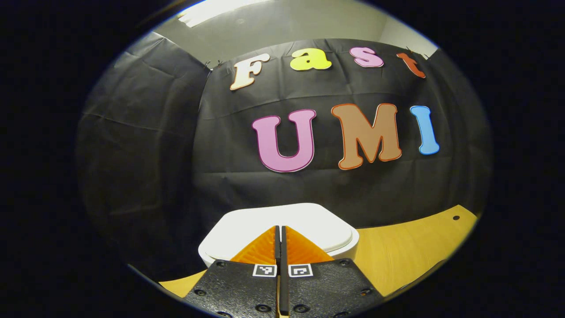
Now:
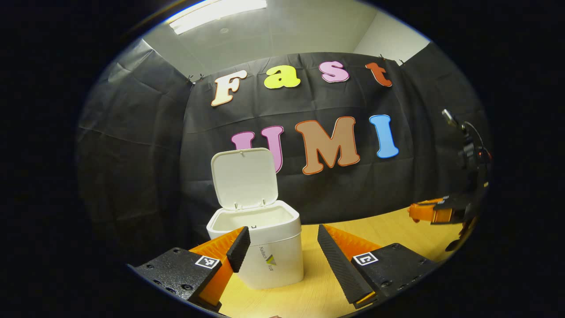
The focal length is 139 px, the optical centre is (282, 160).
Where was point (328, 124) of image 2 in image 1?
[367, 111]
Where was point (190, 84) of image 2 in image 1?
[208, 70]
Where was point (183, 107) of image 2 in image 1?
[199, 93]
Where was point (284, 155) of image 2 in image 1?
[316, 145]
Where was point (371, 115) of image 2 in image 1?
[411, 105]
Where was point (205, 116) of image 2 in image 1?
[224, 101]
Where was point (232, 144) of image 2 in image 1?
[253, 130]
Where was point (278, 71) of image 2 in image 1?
[305, 54]
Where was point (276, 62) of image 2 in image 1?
[301, 46]
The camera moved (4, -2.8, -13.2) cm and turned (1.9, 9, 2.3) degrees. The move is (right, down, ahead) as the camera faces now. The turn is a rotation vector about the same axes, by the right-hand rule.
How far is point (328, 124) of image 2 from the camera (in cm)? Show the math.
Match in image 1: (367, 111)
Lens distortion: too large to triangulate
Depth ≈ 68.2 cm
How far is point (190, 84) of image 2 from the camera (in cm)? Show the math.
Match in image 1: (208, 70)
Lens distortion: too large to triangulate
Depth ≈ 81.0 cm
